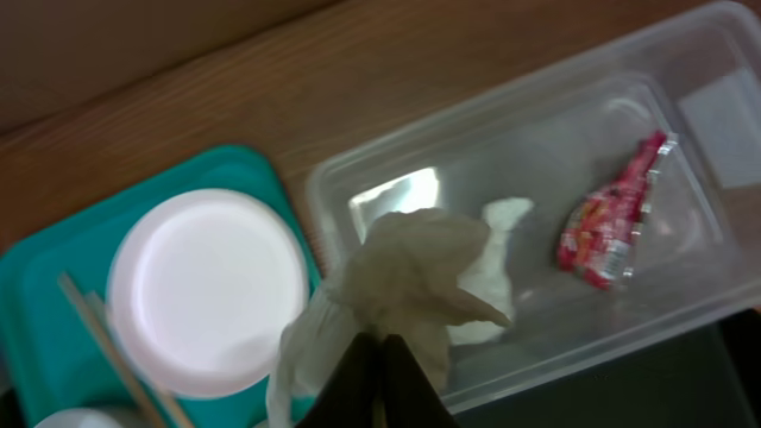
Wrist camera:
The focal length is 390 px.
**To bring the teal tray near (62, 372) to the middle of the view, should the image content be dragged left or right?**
right

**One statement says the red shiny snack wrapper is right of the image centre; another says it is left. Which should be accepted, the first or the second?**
the first

